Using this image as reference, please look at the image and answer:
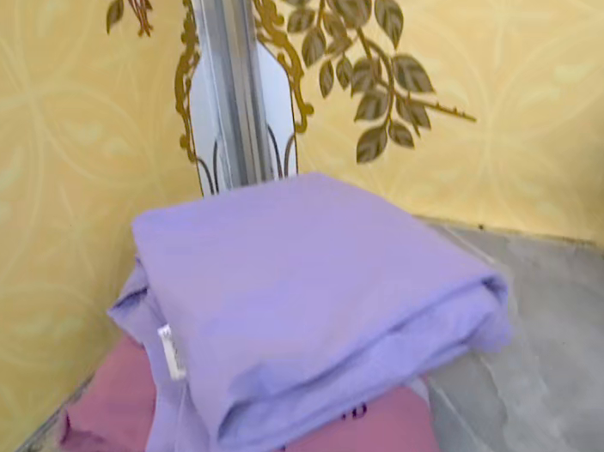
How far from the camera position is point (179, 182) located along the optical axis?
529 millimetres

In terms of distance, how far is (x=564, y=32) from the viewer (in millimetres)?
438

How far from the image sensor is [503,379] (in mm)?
347

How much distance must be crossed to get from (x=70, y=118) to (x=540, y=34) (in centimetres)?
34.9

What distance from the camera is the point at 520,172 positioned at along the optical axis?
19.60 inches

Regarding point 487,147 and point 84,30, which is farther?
point 487,147

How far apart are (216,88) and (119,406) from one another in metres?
0.322

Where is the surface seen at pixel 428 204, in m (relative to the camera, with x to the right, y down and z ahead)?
(0.123, -0.017, 0.551)

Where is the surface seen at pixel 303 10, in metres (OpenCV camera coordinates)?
(0.004, -0.173, 0.524)

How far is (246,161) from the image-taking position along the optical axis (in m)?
0.587

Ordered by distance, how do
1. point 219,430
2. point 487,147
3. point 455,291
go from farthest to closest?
point 487,147
point 455,291
point 219,430

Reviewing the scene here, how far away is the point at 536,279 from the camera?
430 millimetres

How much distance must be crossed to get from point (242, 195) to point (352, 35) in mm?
174

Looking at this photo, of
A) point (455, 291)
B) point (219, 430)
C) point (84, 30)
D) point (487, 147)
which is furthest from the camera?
point (487, 147)

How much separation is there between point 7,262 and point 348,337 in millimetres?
229

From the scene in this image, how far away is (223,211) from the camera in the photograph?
0.427m

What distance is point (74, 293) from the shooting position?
42.9 centimetres

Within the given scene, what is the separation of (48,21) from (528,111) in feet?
1.175

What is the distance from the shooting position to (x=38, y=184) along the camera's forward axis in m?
0.393

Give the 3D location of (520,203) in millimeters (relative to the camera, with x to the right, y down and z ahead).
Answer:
(197, -17, 510)

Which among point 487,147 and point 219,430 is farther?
point 487,147

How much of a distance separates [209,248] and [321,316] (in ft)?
0.352

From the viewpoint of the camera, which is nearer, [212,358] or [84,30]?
[212,358]
